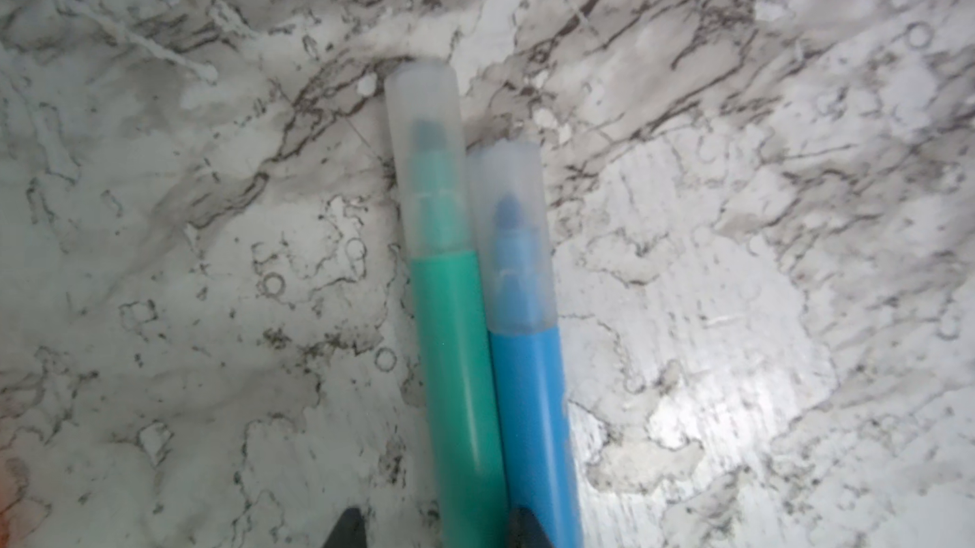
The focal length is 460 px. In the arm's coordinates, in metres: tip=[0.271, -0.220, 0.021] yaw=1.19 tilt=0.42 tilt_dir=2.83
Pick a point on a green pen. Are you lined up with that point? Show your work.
Green pen: at (459, 392)
Where the gripper would land: (432, 515)
Gap right in the picture ≈ 0.006 m
Gap up in the picture ≈ 0.026 m
Picture right, in the arm's axes = (cos(yaw), sin(yaw)) = (cos(1.19), sin(1.19)) = (0.372, 0.928)
Picture up, in the arm's axes = (-sin(yaw), cos(yaw)) = (-0.928, 0.372)
Move = gap right × picture right + gap up × picture up = 0.006 × (0.372, 0.928) + 0.026 × (-0.928, 0.372) = (-0.022, 0.015) m
Goal = tip + move = (0.271, -0.220) + (-0.022, 0.015) = (0.249, -0.205) m
Distance to move = √((-0.022)² + 0.015²) = 0.027 m
Lined up (within 0.02 m)? 0.027 ≥ 0.02, so no
